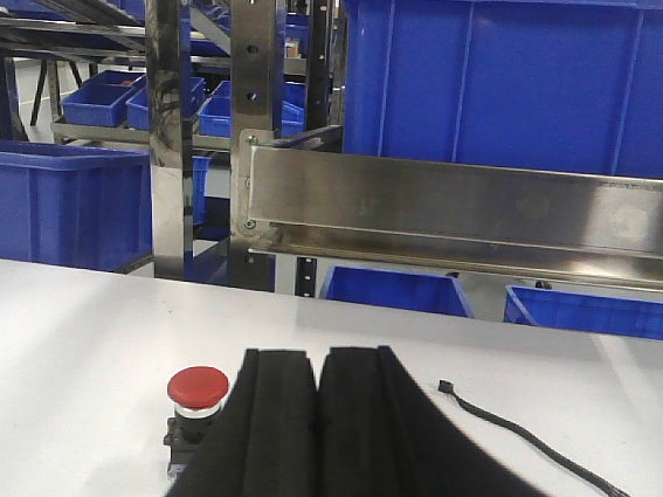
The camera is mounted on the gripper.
Q: Of the spot at pixel [52, 254] and the spot at pixel [25, 359], which sits deeper in the scene?
A: the spot at pixel [52, 254]
Q: The spot at pixel [483, 158] and the spot at pixel [312, 26]: how much farther off is the second one?
A: 64.8cm
Q: i need the depth for the spot at pixel [135, 165]
A: 86.1cm
Q: What distance separates the spot at pixel [303, 253] from the camera?
A: 55.2cm
Q: What's the distance to the spot at pixel [601, 354] from the camera position?
A: 57.0cm
